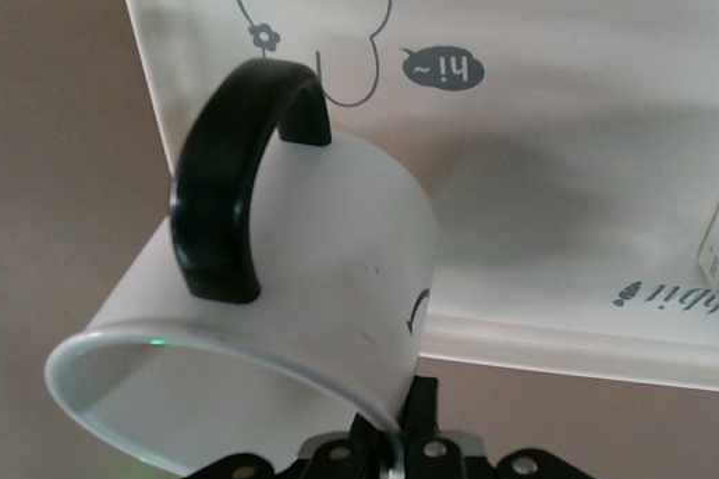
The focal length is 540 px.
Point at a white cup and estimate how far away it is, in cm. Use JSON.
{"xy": [287, 330], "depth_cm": 12.1}
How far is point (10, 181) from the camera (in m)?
0.240
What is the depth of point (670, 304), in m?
0.243
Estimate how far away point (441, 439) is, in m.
0.121
